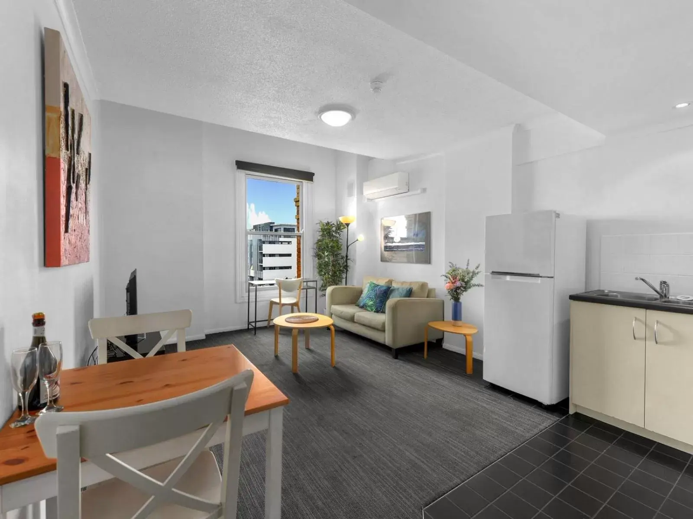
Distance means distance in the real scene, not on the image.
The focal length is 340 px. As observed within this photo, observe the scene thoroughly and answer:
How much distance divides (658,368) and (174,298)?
4.96 metres

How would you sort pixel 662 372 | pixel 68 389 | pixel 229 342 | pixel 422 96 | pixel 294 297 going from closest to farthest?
pixel 68 389, pixel 662 372, pixel 422 96, pixel 229 342, pixel 294 297

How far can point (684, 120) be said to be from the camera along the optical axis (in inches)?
101

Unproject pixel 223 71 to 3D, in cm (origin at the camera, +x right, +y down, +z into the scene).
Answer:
(-92, -141, 251)

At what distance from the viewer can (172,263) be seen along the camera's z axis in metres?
4.51

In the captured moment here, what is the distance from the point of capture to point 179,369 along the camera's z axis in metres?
1.44

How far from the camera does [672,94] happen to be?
7.22ft

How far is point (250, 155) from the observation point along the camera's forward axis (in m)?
5.31

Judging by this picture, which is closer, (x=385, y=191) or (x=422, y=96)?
(x=422, y=96)

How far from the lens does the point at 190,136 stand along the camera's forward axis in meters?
4.65

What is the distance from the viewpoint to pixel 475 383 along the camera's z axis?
3277mm

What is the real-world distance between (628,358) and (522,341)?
27.7 inches

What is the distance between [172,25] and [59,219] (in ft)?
4.56

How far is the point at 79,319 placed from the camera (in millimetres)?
2154

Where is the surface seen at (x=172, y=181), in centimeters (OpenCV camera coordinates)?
(-234, -105, 451)

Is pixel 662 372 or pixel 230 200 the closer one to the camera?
pixel 662 372

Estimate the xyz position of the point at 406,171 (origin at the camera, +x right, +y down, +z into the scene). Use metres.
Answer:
(0.91, -1.35, 5.12)

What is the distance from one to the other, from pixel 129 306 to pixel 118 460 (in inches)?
82.7

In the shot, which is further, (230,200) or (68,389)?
(230,200)

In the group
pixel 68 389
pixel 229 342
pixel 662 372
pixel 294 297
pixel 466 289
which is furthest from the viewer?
pixel 294 297

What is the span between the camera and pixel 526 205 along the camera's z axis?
3646 millimetres

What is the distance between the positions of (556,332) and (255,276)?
14.0ft

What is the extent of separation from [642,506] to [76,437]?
2.47 meters
